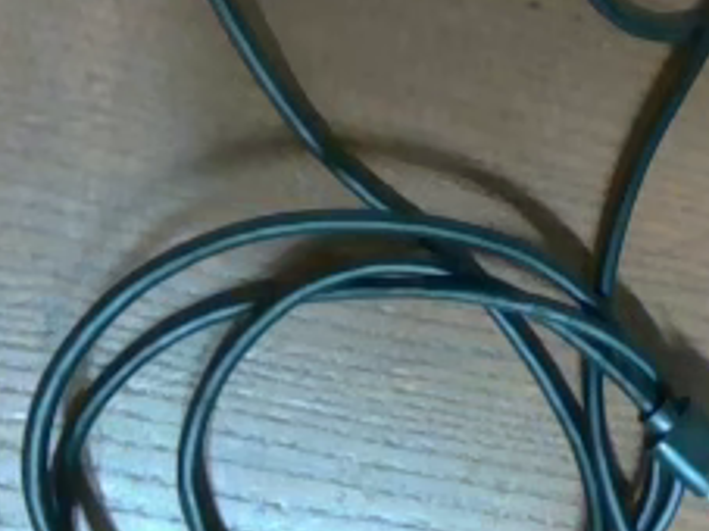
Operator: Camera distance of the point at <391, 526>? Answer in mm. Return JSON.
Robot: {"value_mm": 230}
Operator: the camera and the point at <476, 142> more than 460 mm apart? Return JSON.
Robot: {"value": false}
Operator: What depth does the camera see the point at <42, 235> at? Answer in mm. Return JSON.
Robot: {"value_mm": 220}
